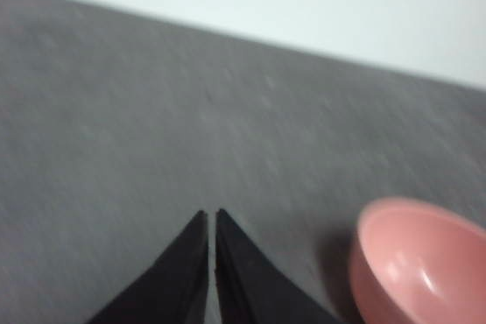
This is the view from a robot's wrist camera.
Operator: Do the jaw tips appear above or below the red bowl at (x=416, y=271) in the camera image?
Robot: above
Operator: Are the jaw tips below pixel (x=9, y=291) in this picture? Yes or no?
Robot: no
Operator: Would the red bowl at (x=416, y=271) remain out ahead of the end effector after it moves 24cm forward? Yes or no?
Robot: no
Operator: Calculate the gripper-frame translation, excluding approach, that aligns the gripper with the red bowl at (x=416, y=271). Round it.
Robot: right: 14cm, then down: 13cm
